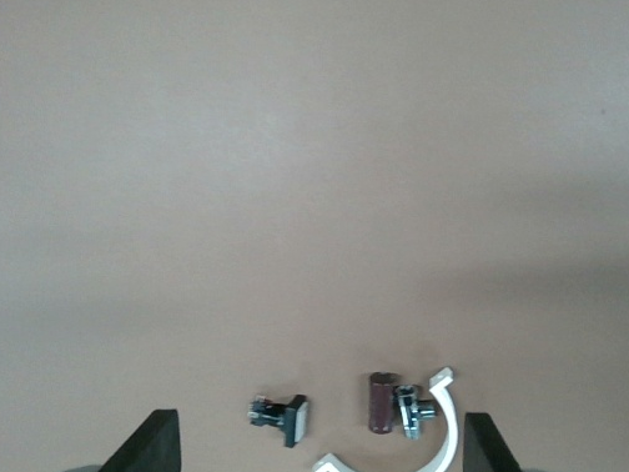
Q: The spot at pixel x=615, y=306 and the spot at pixel x=313, y=430: which one is nearer to the camera?
A: The spot at pixel x=615, y=306.
Q: The spot at pixel x=623, y=106 and the spot at pixel x=217, y=376: which one is nearer to the camera?
A: The spot at pixel x=623, y=106.
Q: The spot at pixel x=176, y=219 and the spot at pixel x=536, y=20: which one is nearer to the camera?
A: The spot at pixel x=536, y=20.
Q: Need depth of the spot at pixel x=536, y=195 from the camera. No need to be exact. Say it as you would aloud.
A: Nineteen inches.
